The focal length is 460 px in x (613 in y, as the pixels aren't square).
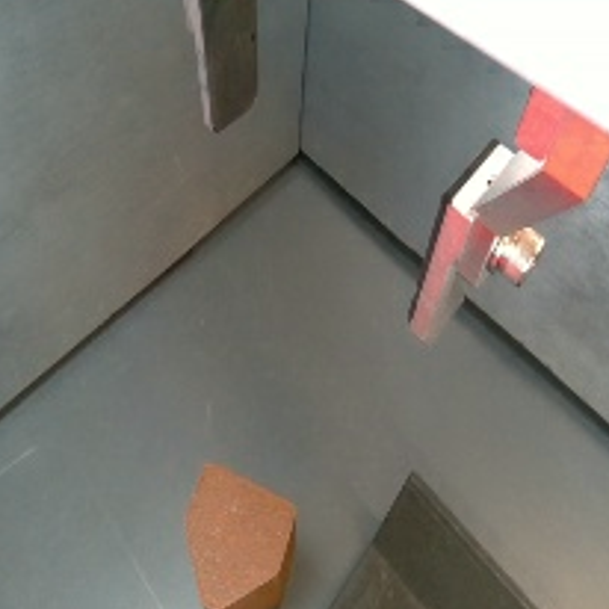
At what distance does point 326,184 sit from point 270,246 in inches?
2.82

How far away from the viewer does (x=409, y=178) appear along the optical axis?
14.04 inches

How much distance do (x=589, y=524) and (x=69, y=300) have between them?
1.140 feet

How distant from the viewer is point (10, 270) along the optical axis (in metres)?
0.290

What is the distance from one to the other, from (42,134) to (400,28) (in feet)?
0.849

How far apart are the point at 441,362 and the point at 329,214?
12.9cm

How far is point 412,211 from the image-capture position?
1.172ft

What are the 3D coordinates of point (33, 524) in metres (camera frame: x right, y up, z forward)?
(-0.161, -0.098, 0.270)

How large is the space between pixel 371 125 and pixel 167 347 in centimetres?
20.4

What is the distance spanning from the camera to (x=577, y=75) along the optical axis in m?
0.068

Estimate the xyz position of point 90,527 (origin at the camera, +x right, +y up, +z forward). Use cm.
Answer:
(-12.7, -9.9, 27.0)

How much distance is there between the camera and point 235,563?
17.0cm

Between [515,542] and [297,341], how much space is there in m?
0.164

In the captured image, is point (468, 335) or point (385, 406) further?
point (468, 335)

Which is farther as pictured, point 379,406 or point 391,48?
point 391,48

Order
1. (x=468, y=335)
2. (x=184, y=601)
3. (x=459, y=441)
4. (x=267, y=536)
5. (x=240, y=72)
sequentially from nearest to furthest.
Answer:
(x=240, y=72) → (x=267, y=536) → (x=184, y=601) → (x=459, y=441) → (x=468, y=335)

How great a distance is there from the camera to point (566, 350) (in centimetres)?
30.9

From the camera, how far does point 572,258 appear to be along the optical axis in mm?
306

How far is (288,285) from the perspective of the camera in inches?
13.91

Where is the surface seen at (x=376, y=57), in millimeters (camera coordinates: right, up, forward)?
(57, 145, 360)

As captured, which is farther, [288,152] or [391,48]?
[288,152]

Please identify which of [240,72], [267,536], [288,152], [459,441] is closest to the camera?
[240,72]

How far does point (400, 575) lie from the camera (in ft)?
0.845
